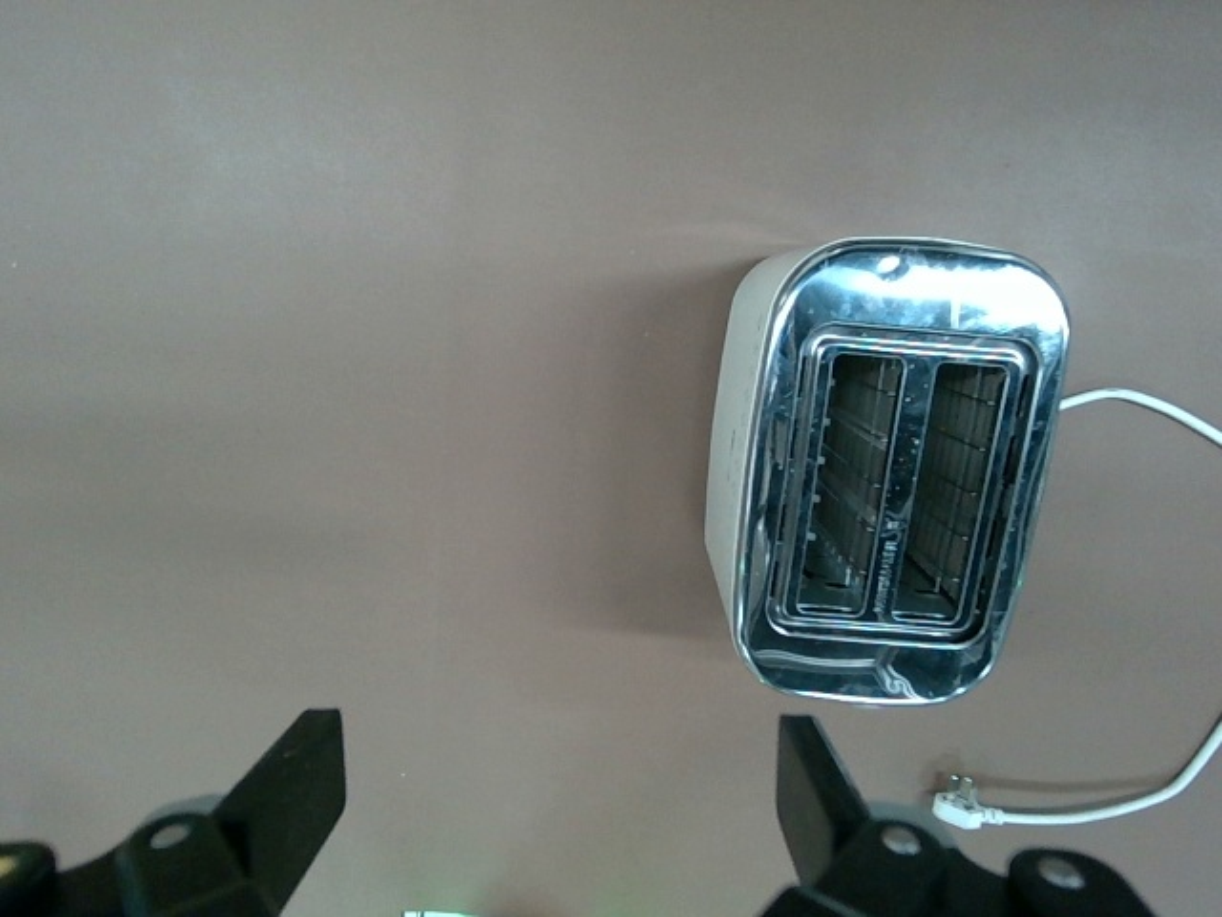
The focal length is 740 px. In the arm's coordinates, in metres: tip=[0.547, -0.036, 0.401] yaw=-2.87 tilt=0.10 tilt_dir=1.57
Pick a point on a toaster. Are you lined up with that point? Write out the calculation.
Toaster: at (890, 497)
Spot straight below the gripper: (610, 430)
Error right in the picture ≈ 0.149 m
Error up in the picture ≈ -0.006 m
Picture right, in the arm's axes = (cos(yaw), sin(yaw)) = (cos(-2.87), sin(-2.87)) = (-0.963, -0.268)
Picture up, in the arm's axes = (-sin(yaw), cos(yaw)) = (0.268, -0.963)
Move = error right · picture right + error up · picture up = 0.149 · (-0.963, -0.268) + (-0.006) · (0.268, -0.963) = (-0.145, -0.034) m
New position = tip + move = (0.547, -0.036) + (-0.145, -0.034) = (0.402, -0.070) m
Length of the move = √((-0.145)² + (-0.034)²) = 0.149 m
Lined up (within 0.02 m)? 0.149 ≥ 0.02, so no
